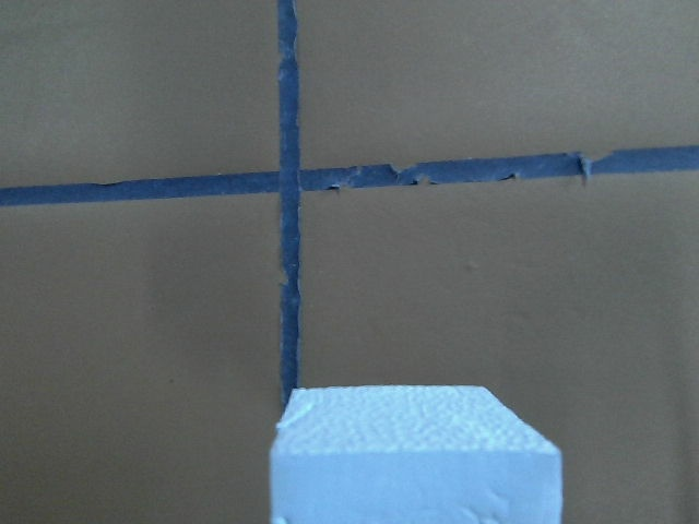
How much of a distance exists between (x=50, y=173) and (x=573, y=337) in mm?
263

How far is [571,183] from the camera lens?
0.686 ft

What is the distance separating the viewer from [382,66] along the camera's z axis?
9.03 inches

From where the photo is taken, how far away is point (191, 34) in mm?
250

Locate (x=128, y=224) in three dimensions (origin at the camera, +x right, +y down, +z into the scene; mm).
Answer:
(-110, -18, 249)

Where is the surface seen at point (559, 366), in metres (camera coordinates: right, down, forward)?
(0.085, 0.043, 0.205)

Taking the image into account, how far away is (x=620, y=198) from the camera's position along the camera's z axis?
205 millimetres

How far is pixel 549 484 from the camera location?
106 millimetres

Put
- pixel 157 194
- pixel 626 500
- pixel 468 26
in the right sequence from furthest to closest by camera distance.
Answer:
pixel 157 194
pixel 468 26
pixel 626 500

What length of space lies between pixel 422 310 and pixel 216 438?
11.1cm

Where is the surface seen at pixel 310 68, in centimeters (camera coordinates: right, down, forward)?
(-1.9, -9.0, 23.6)

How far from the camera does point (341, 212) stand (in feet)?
0.748

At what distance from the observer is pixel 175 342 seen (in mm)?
240

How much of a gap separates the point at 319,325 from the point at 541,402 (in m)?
0.098

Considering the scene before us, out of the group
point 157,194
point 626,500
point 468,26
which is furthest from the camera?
point 157,194

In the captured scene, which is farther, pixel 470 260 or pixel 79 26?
pixel 79 26

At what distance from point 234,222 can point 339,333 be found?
72mm

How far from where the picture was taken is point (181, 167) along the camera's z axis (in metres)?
0.246

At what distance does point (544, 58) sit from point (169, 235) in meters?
0.188

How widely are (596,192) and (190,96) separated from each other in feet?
0.628

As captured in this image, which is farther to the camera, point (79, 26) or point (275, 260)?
point (79, 26)

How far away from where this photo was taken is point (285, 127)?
0.236 m
